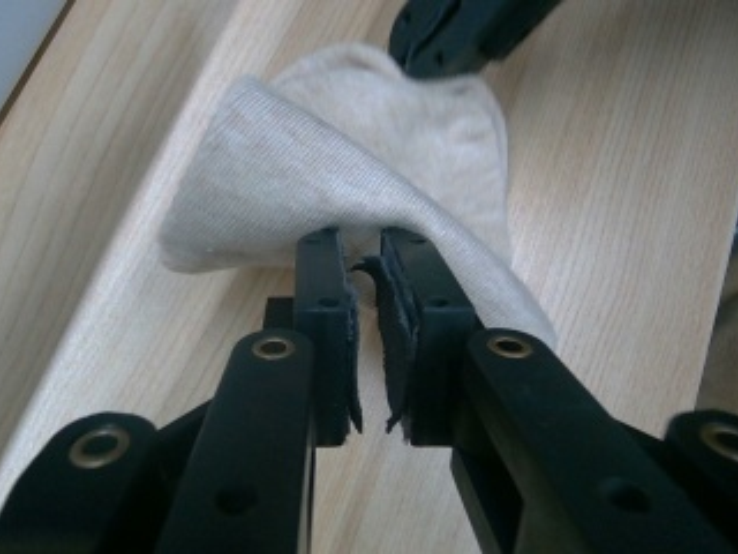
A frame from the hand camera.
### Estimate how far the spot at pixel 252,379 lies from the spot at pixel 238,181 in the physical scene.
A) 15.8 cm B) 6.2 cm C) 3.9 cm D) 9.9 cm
C

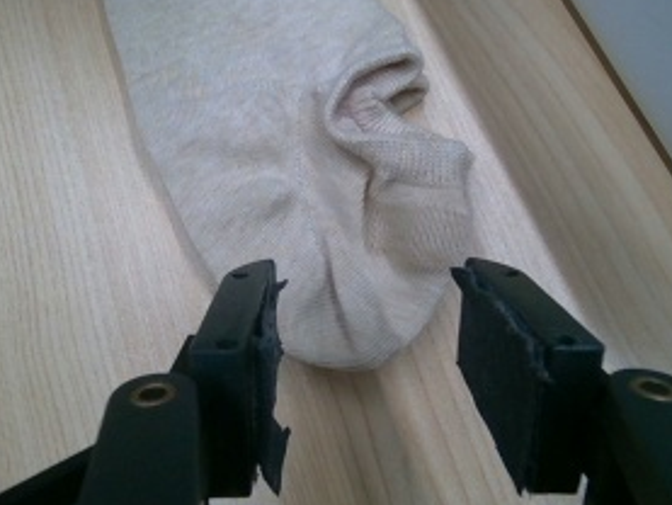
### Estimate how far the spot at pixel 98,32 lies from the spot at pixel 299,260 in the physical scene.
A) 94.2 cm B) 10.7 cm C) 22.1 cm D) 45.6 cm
B

